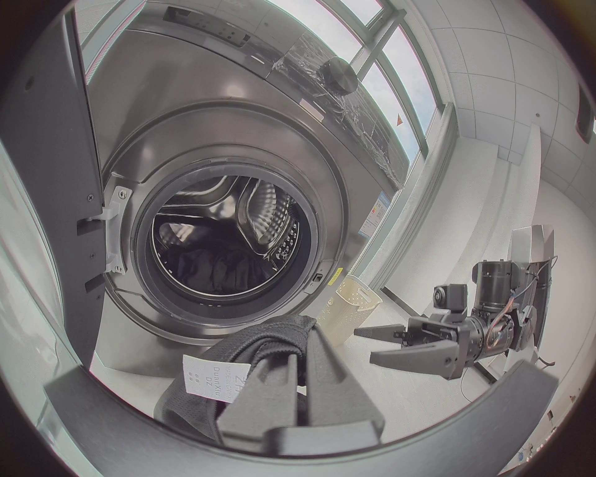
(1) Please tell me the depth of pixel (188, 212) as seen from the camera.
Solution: 42.3 centimetres
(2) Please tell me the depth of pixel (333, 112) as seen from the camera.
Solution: 19.5 centimetres
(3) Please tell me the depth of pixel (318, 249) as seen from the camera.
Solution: 32.7 centimetres
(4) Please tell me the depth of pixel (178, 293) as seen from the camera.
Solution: 27.3 centimetres
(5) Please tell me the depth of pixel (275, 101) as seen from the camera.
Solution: 16.2 centimetres
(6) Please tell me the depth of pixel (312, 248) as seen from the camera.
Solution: 31.5 centimetres
